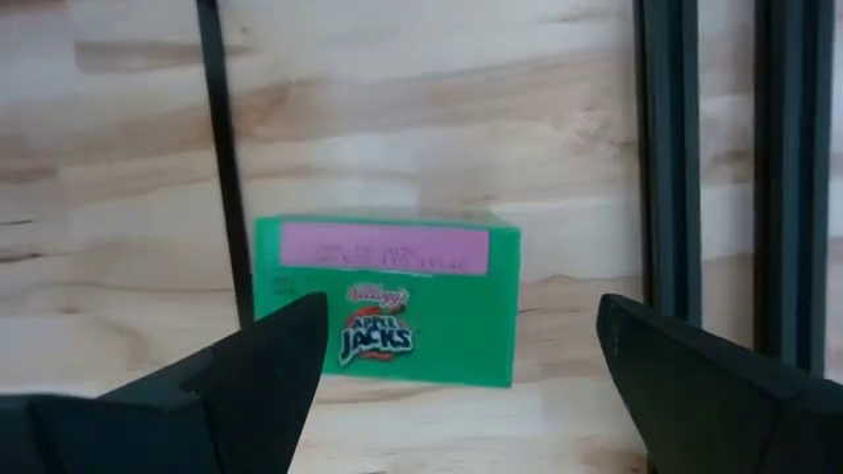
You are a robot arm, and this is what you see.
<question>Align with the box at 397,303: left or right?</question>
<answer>Left.</answer>
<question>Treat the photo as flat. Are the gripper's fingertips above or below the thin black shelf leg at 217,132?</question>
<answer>Below.</answer>
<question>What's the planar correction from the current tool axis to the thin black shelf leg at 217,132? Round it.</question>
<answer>Left 13 cm, then up 3 cm.</answer>
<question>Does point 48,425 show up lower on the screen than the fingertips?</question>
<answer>Yes.</answer>
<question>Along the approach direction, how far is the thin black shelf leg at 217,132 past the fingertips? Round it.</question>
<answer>About 15 cm.</answer>
